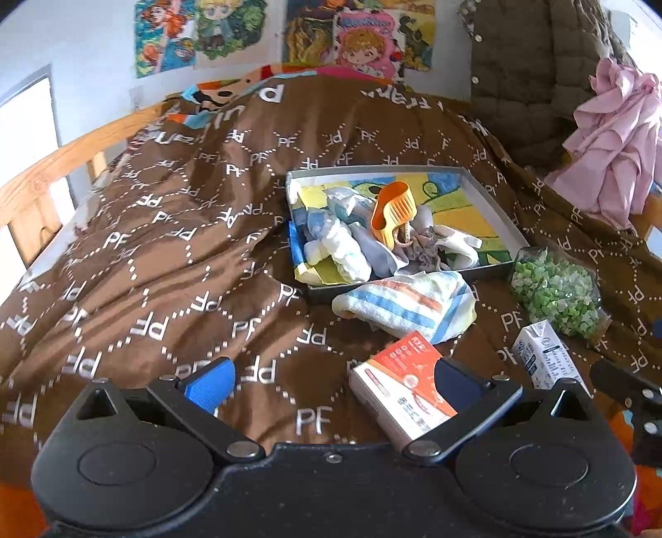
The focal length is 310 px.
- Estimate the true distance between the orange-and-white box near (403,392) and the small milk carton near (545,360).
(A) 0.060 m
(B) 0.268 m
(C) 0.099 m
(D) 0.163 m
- (D)
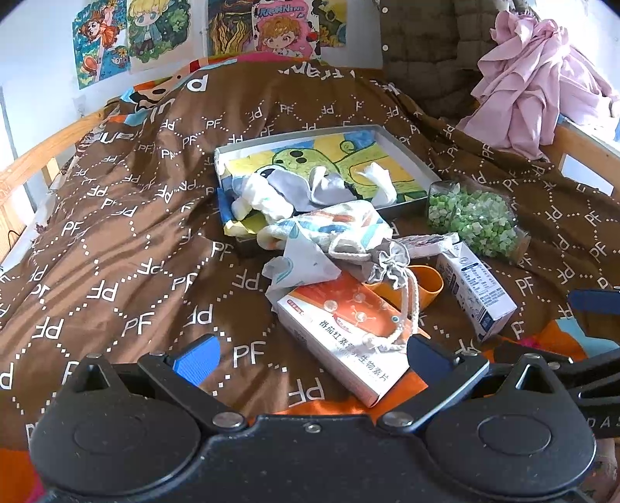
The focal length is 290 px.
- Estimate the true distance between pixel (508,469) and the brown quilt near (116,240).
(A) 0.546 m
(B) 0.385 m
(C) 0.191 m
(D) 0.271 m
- (B)
